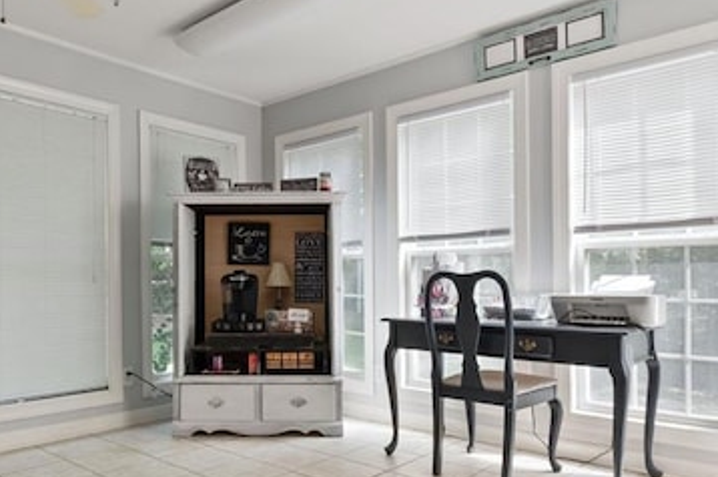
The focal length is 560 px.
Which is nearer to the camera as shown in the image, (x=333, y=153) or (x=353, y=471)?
(x=353, y=471)

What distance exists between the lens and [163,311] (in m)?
4.07

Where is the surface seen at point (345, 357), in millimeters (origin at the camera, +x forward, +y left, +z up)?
(4439, 117, -967)

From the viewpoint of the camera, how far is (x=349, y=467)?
2.98 meters

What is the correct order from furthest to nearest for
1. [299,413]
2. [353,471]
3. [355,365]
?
[355,365] → [299,413] → [353,471]

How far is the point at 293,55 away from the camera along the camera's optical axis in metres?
4.07

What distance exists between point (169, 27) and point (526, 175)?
239cm

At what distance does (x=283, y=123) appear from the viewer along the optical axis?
194 inches

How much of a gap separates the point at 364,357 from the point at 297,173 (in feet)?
5.52

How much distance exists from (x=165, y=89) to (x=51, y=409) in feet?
8.14

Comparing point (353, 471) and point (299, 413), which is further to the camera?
point (299, 413)

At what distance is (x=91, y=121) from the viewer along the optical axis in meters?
3.80

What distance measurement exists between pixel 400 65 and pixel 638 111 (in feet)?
5.38

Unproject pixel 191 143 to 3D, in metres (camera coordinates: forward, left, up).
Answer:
(4.46, 1.34, 0.74)

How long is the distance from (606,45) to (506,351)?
71.2 inches

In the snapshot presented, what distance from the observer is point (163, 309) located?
4072mm

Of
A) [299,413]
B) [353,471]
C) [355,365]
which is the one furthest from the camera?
[355,365]

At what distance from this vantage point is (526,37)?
3.66m

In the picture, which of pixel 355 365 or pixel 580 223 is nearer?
pixel 580 223

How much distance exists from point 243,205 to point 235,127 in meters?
1.16

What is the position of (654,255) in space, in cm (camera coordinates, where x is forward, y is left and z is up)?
(319, -155, -11)

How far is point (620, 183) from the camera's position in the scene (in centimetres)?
329

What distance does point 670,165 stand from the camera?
3151 millimetres
